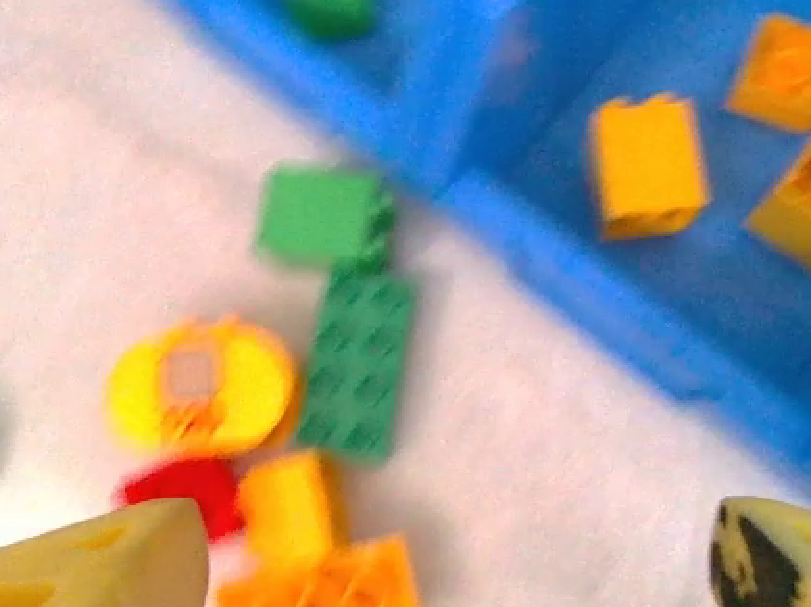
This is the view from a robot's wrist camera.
Scanning the photo from top to bottom, which of the orange-yellow lego at 350,602 or the small orange-yellow plastic brick at 794,68 would you reach last? -> the orange-yellow lego
From the wrist camera's view, which side of the yellow brick at 654,193 faces toward the gripper: left or right? -> left
If the camera pans right, does the small orange-yellow plastic brick at 794,68 leave the frame earlier or later than whatever is at the centre right now? -> later
Would pushing the orange-yellow lego at 350,602 to the right, as seen from the camera, move it toward the small orange-yellow plastic brick at 794,68? -> yes
Tracing a straight line with your finger from the yellow brick at 654,193 toward the orange-yellow lego at 350,602, do you move left or right? -> left
